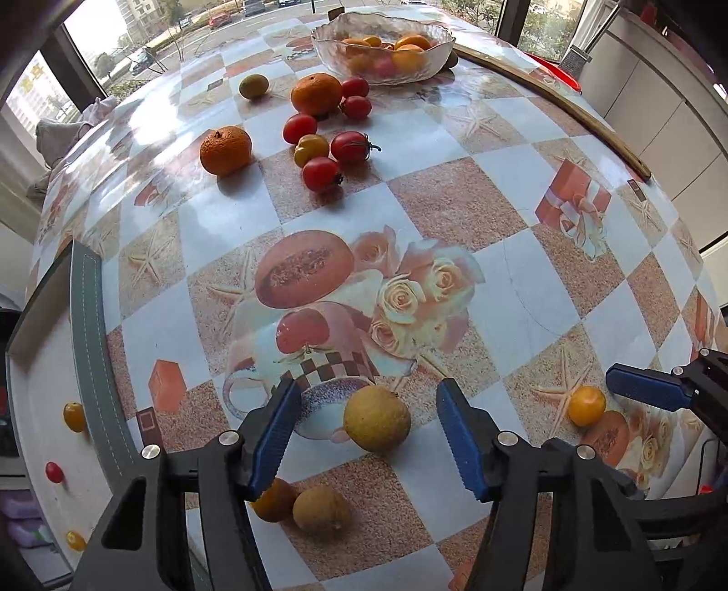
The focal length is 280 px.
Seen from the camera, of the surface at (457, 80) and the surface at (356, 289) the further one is the surface at (457, 80).
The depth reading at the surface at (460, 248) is 0.142 m.
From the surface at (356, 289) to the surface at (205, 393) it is 0.097 m.
